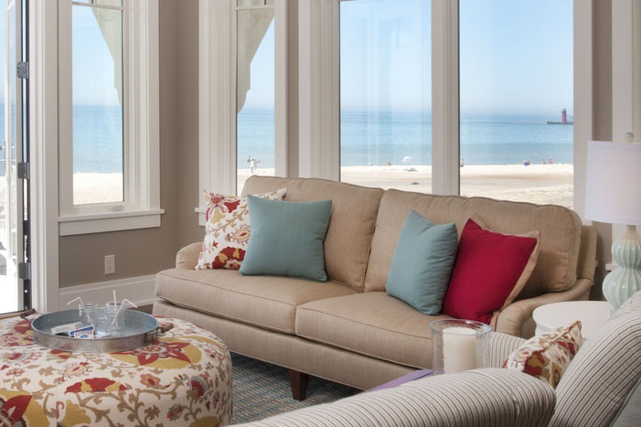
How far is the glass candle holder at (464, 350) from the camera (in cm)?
163.4
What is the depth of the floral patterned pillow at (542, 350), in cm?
155.3
